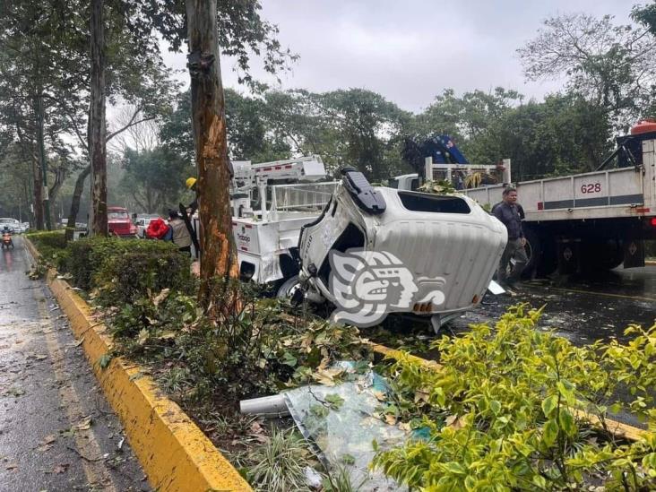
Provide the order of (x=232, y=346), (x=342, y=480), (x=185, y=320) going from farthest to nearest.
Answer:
(x=185, y=320) → (x=232, y=346) → (x=342, y=480)

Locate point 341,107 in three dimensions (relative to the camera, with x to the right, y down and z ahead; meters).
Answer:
(0.80, -7.98, 28.75)

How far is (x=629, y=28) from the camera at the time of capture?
58.0 feet

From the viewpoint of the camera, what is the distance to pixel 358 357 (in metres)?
3.82

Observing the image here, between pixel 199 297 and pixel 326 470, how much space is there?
246 cm

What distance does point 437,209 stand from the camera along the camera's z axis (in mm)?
5281

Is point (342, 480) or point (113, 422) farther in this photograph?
point (113, 422)

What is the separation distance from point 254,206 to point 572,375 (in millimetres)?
7389

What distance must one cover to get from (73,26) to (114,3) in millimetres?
1400

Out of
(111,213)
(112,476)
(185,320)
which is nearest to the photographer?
(112,476)

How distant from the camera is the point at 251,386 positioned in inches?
128

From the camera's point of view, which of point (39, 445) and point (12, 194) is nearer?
point (39, 445)

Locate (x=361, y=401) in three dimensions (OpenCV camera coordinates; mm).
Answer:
(203, 938, 3010)

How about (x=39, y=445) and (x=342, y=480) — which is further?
(x=39, y=445)

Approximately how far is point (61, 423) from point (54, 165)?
37977 millimetres

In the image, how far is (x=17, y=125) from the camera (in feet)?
89.3

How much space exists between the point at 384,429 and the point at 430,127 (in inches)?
1180

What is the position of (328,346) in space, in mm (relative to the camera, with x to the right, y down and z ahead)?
(3, 764, 3789)

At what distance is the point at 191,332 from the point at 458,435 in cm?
274

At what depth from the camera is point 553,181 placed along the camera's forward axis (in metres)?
9.41

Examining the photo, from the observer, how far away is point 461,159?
1221cm

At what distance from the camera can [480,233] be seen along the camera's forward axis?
15.9ft

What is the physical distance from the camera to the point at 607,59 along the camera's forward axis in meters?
18.3
